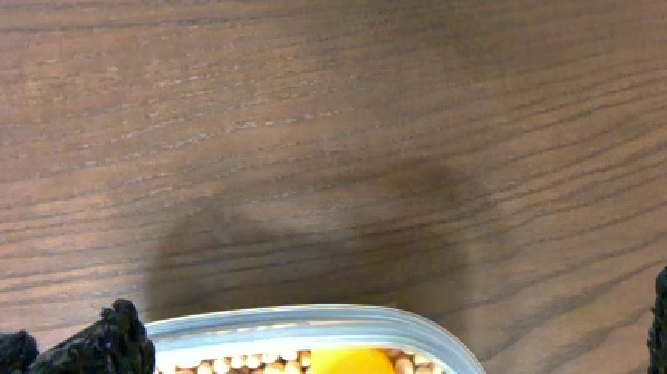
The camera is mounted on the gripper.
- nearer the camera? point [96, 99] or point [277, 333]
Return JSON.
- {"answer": "point [277, 333]"}
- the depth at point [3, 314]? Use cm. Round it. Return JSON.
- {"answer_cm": 24}
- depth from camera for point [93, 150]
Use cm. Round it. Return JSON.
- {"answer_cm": 23}
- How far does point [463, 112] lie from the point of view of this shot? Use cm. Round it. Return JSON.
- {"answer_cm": 22}
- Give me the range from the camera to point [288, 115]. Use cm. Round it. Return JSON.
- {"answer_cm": 23}
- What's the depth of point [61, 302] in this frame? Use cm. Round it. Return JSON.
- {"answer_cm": 24}
